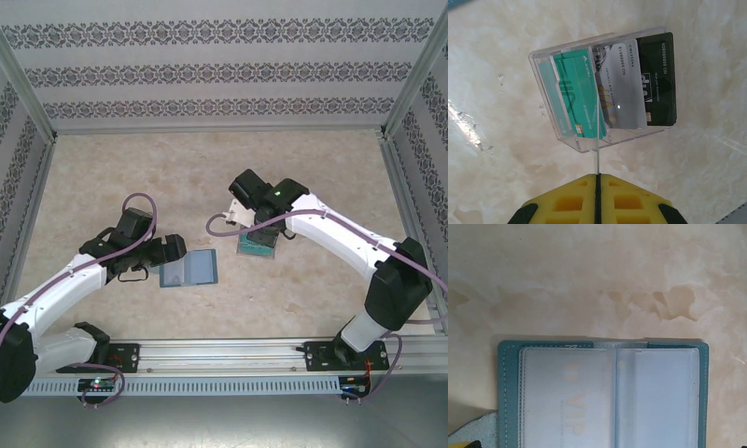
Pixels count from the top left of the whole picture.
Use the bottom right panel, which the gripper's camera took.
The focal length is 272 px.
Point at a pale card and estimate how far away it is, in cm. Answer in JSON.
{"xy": [565, 427], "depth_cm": 16.4}
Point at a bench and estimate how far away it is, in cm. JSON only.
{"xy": [600, 261], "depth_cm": 17.8}
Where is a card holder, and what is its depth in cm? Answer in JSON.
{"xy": [603, 427], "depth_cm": 17.6}
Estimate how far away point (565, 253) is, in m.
0.17
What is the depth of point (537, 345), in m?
0.16
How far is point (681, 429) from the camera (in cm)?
20.4
